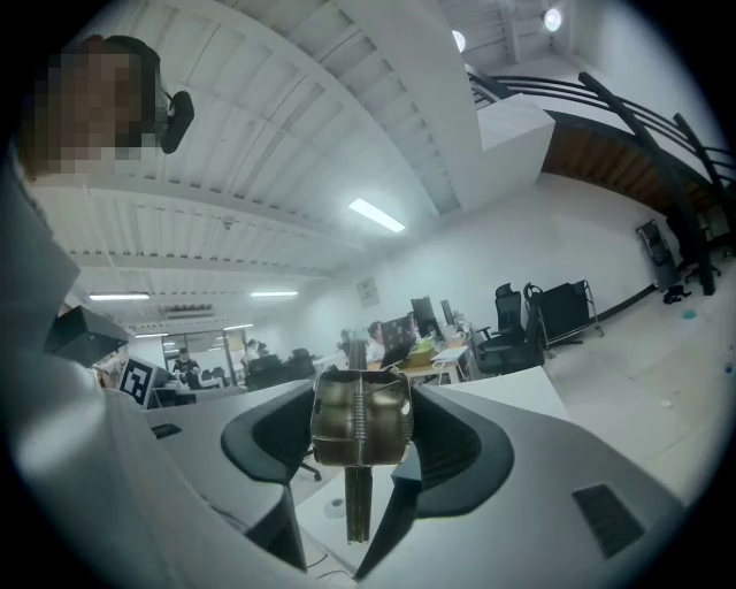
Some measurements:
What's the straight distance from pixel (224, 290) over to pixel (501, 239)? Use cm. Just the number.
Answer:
668.8
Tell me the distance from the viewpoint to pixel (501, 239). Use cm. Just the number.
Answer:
277.8
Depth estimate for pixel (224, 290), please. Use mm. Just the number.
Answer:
4030
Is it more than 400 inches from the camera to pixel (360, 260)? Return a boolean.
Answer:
false
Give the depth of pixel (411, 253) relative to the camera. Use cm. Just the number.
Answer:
375.4
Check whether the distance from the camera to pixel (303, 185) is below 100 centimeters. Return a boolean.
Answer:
false
